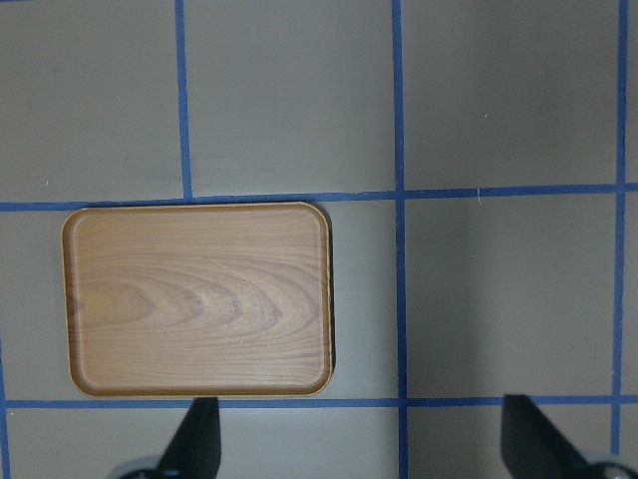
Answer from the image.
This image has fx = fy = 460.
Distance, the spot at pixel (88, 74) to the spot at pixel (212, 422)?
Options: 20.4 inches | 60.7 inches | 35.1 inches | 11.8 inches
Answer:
20.4 inches
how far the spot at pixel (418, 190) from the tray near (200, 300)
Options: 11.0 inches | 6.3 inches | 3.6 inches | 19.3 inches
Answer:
11.0 inches
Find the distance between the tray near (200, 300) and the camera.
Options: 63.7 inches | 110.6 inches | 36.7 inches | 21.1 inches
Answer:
21.1 inches
